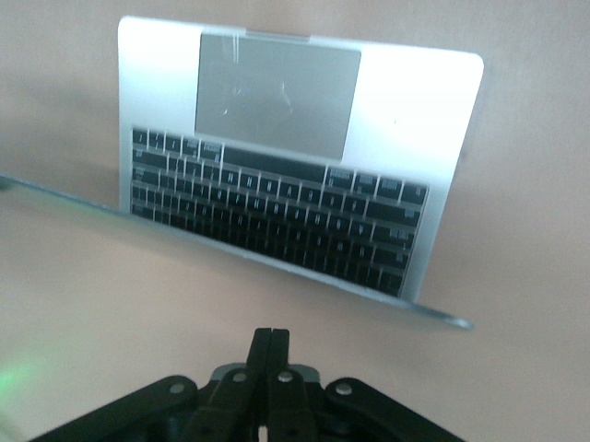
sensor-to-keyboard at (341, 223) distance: 29 cm
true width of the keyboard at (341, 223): 9 cm
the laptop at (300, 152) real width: 19 cm
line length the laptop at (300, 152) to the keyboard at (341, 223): 7 cm
